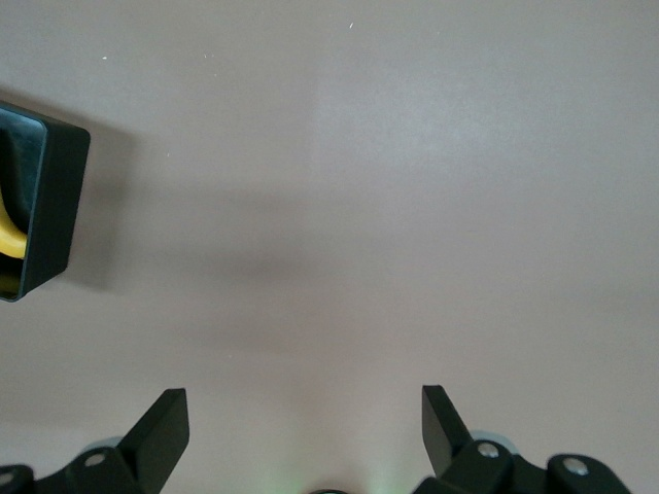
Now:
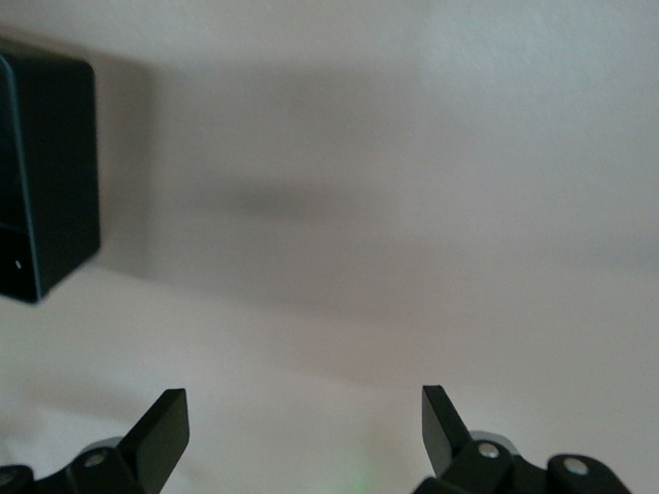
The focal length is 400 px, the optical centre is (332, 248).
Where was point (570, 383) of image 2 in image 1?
[442, 330]
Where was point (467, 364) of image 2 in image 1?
[368, 323]
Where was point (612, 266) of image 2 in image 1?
[451, 235]
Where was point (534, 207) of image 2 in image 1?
[396, 197]
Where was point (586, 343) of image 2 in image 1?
[446, 295]
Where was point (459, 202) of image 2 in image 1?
[348, 195]
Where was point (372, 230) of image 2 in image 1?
[290, 219]
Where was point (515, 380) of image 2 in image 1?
[404, 333]
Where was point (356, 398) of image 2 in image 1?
[287, 366]
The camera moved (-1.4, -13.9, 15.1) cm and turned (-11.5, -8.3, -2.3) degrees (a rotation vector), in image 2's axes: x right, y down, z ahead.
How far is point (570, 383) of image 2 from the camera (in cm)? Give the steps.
Same point in image 1: (442, 330)
Lens distortion: small
Corrected for the turn = (442, 330) rotated by (11.5, 8.3, 2.3) degrees = (502, 256)
Disparity in y = 256 - 383 = -127 px
Pixels from centre = 256 - 248 = 8 px
Depth = (focal length * move down - pixels from centre * move ahead) / disparity = (400 * (-13.9) - 8 * 15.1) / (-127) = (-5560 - 120.8) / (-127) = -5680.8 / (-127) = 44.7 cm
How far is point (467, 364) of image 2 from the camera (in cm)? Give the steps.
Same point in image 1: (368, 323)
Lens distortion: small
Corrected for the turn = (368, 323) rotated by (11.5, 8.3, 2.3) degrees = (425, 245)
Disparity in y = 245 - 364 = -119 px
Pixels from centre = 245 - 248 = -3 px
Depth = (focal length * move down - pixels from centre * move ahead) / disparity = (400 * (-13.9) - (-3) * 15.1) / (-119) = (-5560 - (-45.3)) / (-119) = -5514.7 / (-119) = 46.3 cm
